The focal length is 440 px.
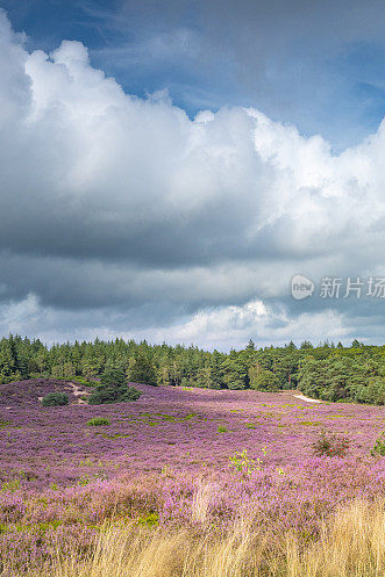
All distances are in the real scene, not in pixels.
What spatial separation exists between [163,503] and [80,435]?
1930 cm

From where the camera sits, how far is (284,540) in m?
6.71

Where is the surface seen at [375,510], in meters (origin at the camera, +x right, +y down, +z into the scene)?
(3.13, 3.89, 7.85)

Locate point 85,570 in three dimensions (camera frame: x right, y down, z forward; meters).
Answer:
(-1.27, 3.35, 5.10)

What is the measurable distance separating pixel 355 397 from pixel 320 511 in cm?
7308

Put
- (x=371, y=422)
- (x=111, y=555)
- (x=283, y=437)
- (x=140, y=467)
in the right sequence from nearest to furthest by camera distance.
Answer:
(x=111, y=555)
(x=140, y=467)
(x=283, y=437)
(x=371, y=422)

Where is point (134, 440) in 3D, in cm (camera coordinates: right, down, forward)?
(-342, 896, 2533)

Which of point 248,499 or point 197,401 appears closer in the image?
point 248,499

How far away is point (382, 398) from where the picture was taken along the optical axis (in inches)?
2577

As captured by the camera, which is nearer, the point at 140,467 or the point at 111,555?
the point at 111,555

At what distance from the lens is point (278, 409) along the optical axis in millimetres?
54690

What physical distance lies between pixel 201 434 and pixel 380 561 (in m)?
23.9

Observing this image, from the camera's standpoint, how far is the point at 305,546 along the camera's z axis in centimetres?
661

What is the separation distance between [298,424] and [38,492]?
99.0 ft

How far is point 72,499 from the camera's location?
9435mm

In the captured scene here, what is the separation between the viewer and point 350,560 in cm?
603

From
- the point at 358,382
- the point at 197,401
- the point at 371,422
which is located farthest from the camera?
the point at 358,382

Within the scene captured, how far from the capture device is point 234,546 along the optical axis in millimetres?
6269

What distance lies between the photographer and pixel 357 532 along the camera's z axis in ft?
22.0

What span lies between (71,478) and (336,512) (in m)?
8.91

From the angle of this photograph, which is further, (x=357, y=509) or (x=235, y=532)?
(x=357, y=509)

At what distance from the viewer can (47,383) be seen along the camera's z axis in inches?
2463

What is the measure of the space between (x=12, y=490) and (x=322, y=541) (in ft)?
26.6
